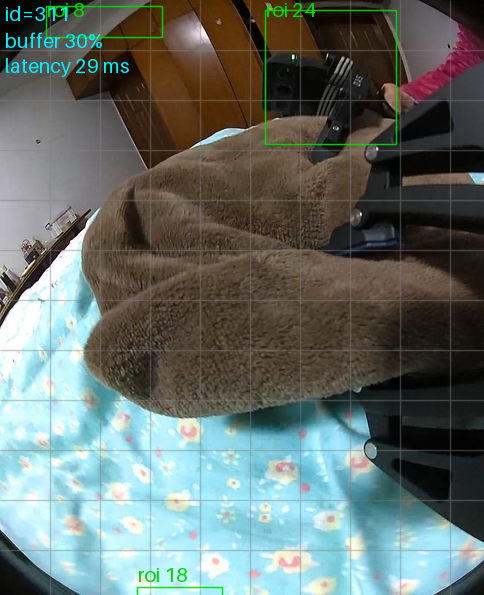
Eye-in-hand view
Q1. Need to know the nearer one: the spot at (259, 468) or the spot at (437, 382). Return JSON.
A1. {"result": "spot at (437, 382)"}

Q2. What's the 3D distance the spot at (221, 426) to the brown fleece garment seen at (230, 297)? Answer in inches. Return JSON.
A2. {"result_in": 3.4}

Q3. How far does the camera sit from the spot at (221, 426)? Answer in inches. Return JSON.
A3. {"result_in": 4.6}

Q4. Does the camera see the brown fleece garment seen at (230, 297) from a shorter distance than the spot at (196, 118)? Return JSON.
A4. {"result": true}

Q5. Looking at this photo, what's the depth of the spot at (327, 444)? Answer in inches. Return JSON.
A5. {"result_in": 3.6}

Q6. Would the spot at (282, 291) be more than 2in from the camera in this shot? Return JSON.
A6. {"result": true}

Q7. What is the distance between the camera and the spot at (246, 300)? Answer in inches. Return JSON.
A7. {"result_in": 2.9}

